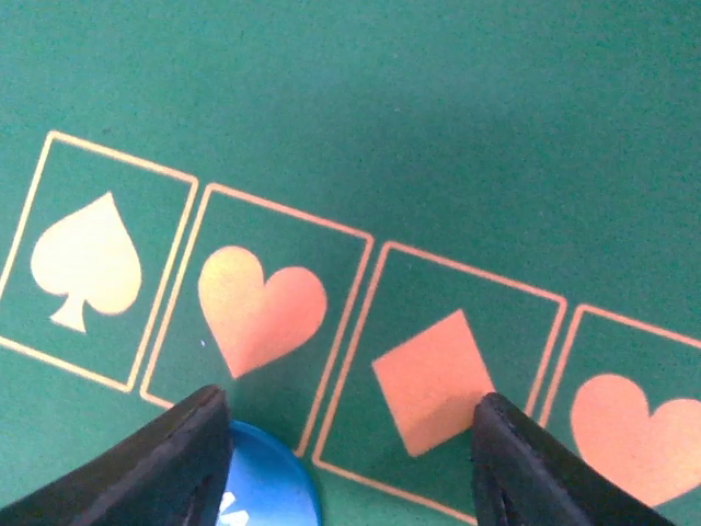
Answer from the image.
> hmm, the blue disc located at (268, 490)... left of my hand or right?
Left
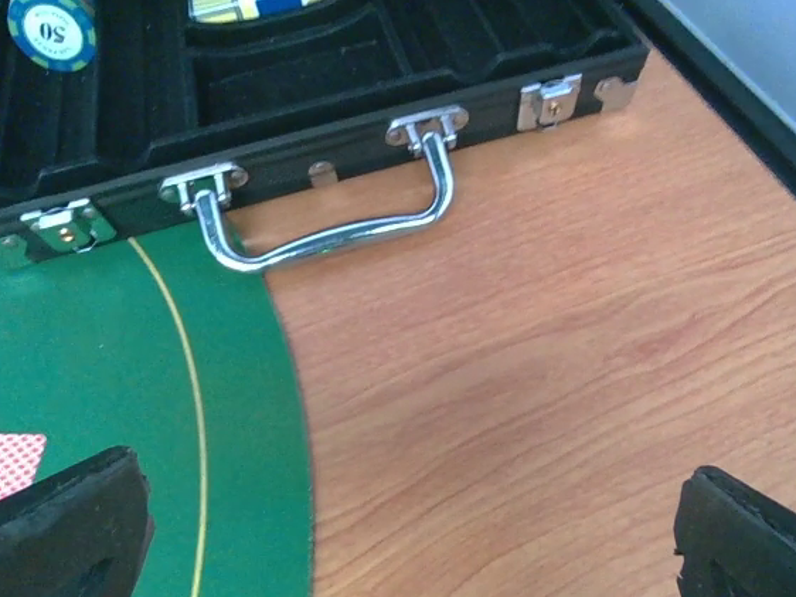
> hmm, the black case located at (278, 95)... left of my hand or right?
Left
